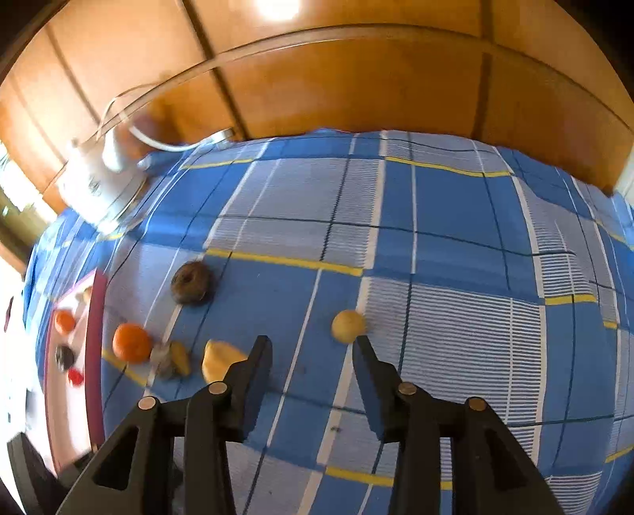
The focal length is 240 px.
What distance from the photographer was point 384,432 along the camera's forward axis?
6.4cm

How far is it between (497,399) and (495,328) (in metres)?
0.06

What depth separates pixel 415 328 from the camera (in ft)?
0.55

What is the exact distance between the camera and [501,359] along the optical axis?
5.45 inches

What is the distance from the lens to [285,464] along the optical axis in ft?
0.45

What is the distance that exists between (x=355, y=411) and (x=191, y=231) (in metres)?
0.26

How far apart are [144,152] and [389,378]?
25.22 inches

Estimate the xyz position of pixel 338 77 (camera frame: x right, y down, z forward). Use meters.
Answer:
(0.037, -0.272, 0.249)

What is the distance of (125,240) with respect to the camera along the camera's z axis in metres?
0.28

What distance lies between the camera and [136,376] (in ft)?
0.61

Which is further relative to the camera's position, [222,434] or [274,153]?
[274,153]

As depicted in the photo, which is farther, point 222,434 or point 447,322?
point 447,322

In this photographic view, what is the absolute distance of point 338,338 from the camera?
0.17m

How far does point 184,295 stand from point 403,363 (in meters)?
0.19

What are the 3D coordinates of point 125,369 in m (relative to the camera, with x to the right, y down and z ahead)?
(-0.198, 0.098, 0.189)

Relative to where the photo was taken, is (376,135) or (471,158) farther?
(376,135)

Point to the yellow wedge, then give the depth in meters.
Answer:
(219, 360), 0.159 meters

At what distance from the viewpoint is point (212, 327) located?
7.96 inches

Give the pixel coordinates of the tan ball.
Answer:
(348, 325)
